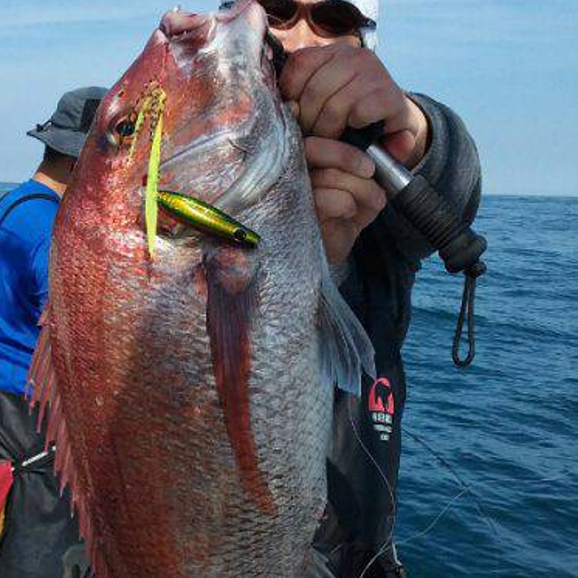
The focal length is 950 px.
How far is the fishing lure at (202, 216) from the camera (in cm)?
144.3
